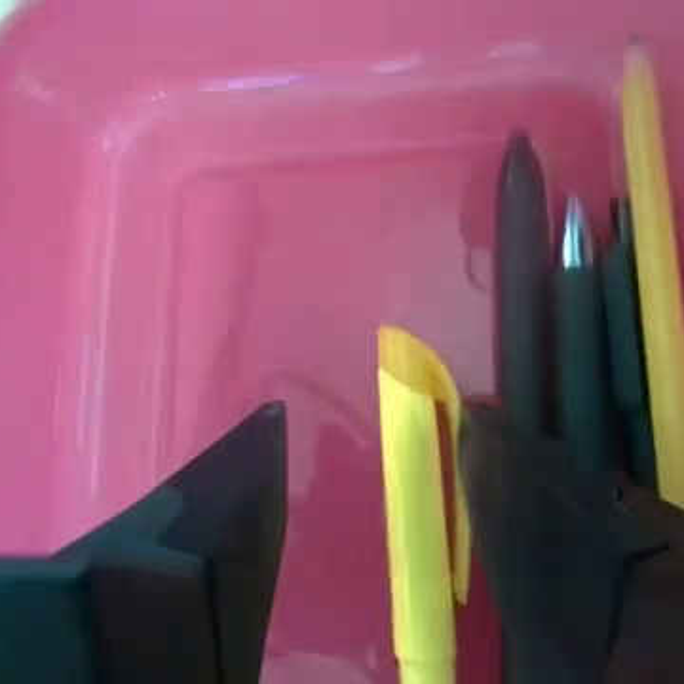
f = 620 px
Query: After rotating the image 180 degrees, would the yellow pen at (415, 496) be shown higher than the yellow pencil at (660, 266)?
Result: yes
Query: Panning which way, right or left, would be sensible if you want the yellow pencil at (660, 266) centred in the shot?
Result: right
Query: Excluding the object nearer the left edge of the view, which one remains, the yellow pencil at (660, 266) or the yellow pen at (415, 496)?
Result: the yellow pencil
